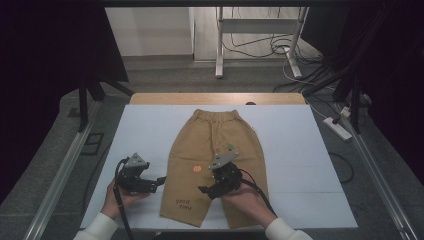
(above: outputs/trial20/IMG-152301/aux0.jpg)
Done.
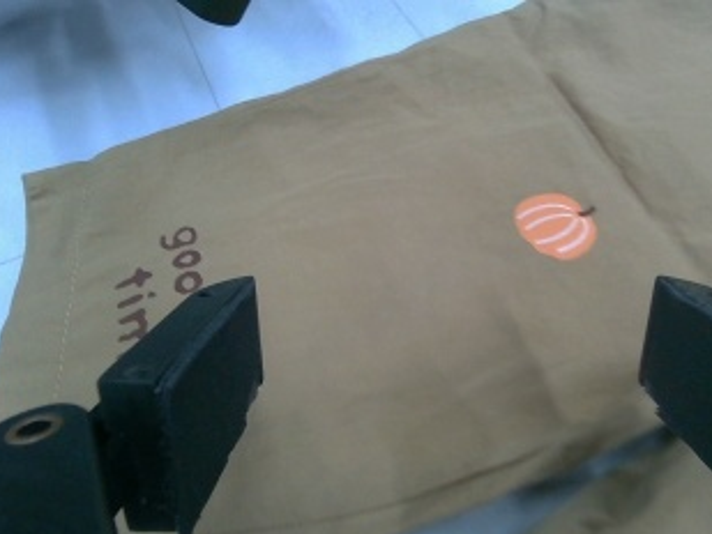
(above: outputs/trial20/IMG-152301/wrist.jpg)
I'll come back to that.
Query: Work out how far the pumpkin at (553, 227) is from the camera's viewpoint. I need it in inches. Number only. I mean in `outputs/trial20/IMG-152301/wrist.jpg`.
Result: 6.6
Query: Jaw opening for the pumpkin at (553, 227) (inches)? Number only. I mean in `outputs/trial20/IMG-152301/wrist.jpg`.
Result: 1.0
